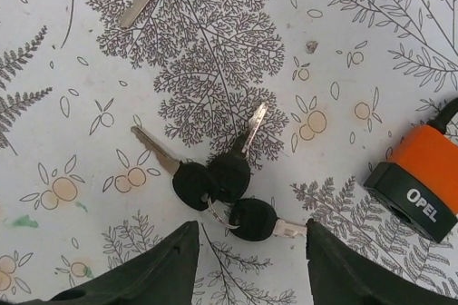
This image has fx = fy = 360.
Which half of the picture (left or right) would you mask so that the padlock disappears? right
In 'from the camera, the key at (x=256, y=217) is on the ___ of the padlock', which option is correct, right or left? left
